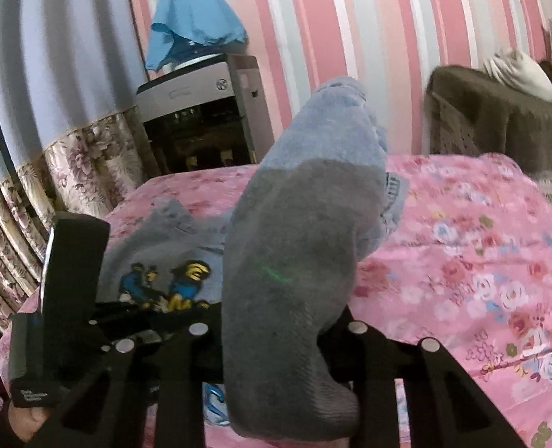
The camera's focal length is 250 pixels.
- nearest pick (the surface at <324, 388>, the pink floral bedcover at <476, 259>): surface at <324, 388>
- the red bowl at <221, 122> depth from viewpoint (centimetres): No red bowl visible
